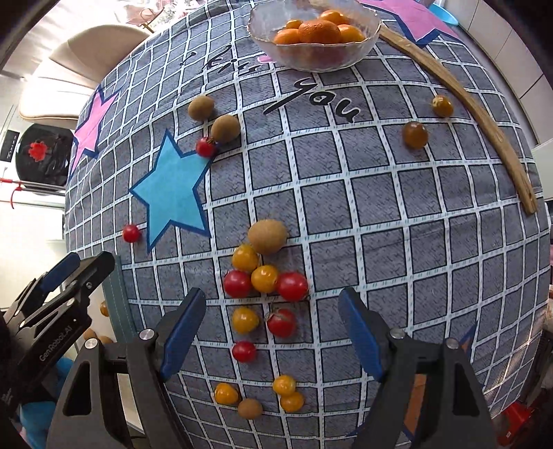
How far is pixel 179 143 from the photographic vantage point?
0.196 m

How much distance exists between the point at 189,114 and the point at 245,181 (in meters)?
0.096

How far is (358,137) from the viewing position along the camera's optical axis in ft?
0.484

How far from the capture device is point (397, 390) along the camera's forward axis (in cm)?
4.2

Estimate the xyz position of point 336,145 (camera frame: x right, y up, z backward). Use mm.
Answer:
(51, 71, -152)

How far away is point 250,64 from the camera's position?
0.178 metres

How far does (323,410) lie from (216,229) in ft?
0.661

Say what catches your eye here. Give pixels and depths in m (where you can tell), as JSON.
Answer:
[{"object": "wooden stick", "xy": [484, 114]}, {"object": "blue star", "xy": [172, 193], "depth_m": 0.195}, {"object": "brown longan", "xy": [268, 236], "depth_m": 0.146}, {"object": "red tomato", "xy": [206, 146], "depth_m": 0.170}]

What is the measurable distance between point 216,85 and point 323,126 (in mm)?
127

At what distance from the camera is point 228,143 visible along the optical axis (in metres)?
0.179

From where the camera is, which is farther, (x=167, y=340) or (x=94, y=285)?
(x=94, y=285)

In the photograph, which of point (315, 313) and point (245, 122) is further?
point (245, 122)

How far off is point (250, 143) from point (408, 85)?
16.5cm

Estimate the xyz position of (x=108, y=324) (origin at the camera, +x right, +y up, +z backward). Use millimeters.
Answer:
(-245, -134, -227)

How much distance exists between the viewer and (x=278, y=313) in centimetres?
14.7

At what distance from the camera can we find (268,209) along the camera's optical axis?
16.7cm

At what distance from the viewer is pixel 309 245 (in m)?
0.156

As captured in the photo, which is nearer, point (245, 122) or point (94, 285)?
point (94, 285)
